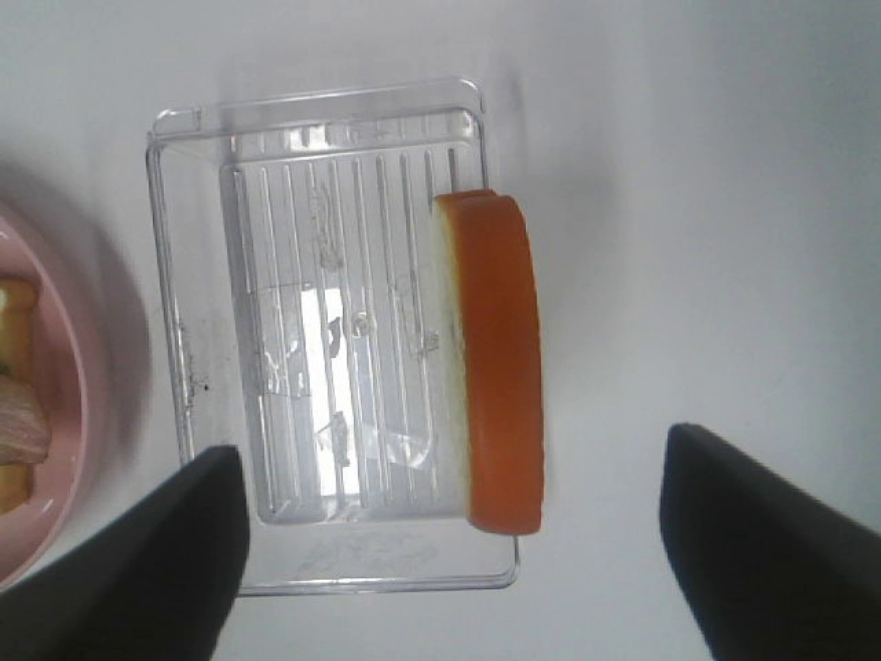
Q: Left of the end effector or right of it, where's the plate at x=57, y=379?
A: Left for the plate at x=57, y=379.
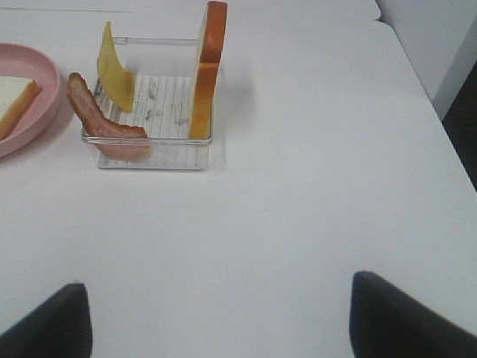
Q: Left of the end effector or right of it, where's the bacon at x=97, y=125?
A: Left for the bacon at x=97, y=125.
